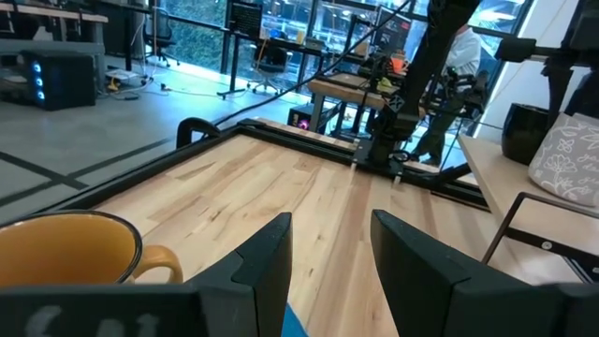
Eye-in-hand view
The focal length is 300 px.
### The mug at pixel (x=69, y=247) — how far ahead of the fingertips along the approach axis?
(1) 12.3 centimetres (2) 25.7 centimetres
(1)

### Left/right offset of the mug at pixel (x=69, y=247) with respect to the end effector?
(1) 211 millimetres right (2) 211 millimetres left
(2)

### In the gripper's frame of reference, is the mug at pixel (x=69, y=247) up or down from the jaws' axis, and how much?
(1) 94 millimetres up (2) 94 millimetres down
(2)

